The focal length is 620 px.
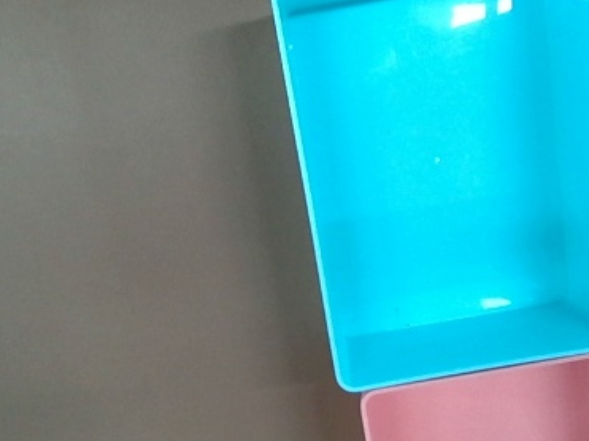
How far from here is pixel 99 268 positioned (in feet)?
1.851

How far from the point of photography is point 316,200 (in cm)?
55.9

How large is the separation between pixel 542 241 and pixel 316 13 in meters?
0.286

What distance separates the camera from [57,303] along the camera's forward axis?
568mm

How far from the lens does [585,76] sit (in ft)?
1.615

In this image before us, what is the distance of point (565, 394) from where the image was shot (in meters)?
0.589

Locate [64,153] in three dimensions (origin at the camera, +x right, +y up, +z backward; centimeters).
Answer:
(-20.6, 6.0, -55.0)

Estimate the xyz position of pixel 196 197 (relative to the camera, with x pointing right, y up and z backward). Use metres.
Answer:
(-0.089, 0.020, -0.557)

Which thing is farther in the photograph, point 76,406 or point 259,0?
point 76,406

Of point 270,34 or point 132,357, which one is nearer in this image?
point 270,34

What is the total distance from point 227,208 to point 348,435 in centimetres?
25.1

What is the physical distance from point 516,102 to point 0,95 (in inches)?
17.80

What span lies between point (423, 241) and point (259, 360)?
190mm

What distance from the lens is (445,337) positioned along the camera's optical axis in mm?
544

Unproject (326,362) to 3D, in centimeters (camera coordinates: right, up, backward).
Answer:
(3.0, -13.6, -58.0)

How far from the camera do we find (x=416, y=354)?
0.522 m

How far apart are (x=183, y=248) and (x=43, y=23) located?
0.747 feet

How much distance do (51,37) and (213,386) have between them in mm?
347

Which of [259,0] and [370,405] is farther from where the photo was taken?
[370,405]

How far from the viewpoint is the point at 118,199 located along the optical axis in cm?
55.6

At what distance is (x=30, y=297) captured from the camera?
1.858 feet
